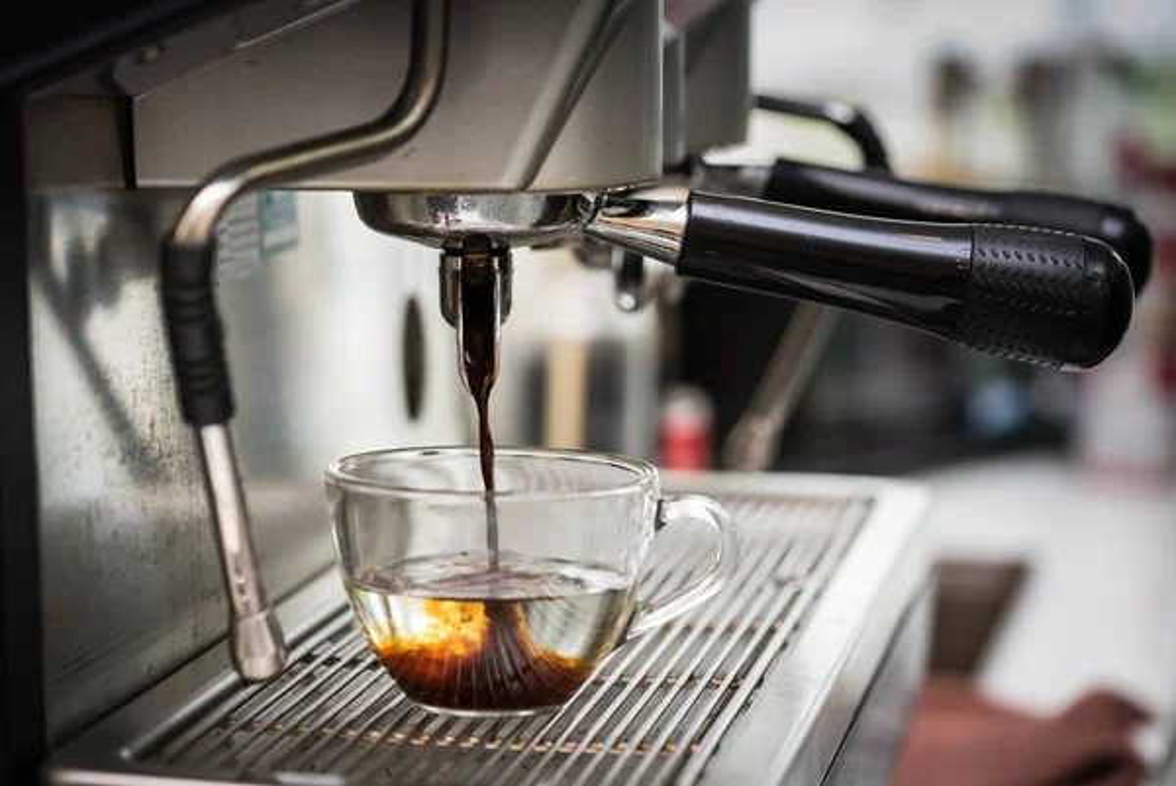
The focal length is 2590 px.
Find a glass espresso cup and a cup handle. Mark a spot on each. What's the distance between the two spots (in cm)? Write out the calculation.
Glass espresso cup: at (506, 573), depth: about 69.8 cm
Cup handle: at (706, 579), depth: about 72.8 cm
Gap across the image: about 5.5 cm
Depth gap = 72.8 - 69.8 = 3.0 cm
Straight-line distance = sqrt(gap across the image^2 + depth gap^2) = sqrt(5.5^2 + 3.0^2) = 6.3 cm
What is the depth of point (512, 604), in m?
0.681
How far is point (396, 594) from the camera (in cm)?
68.7
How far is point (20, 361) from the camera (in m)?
0.650
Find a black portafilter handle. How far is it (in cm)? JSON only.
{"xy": [924, 275], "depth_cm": 68.5}
